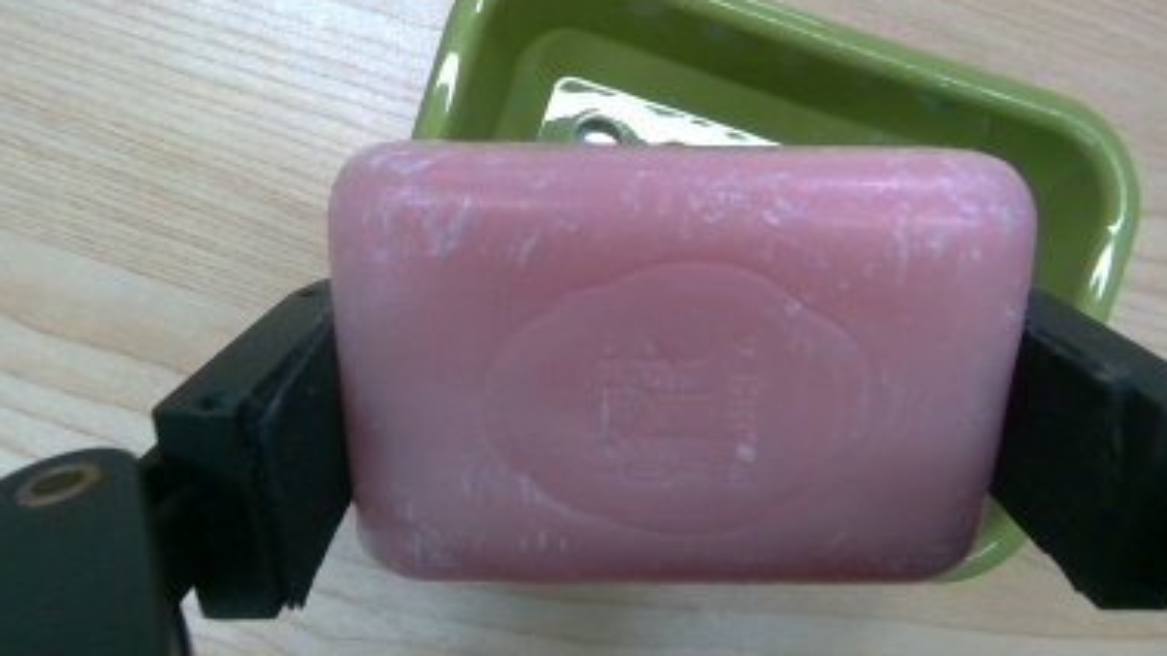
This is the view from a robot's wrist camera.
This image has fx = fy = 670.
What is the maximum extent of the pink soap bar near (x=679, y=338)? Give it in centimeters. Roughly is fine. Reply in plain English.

Estimated 7 cm.

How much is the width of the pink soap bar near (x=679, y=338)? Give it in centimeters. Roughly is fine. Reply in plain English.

Looks like 5 cm.

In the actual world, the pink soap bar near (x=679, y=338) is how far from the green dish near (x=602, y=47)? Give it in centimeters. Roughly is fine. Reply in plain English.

roughly 9 cm

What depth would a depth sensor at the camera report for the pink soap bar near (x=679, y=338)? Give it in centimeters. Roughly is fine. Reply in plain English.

Its depth is about 7 cm.

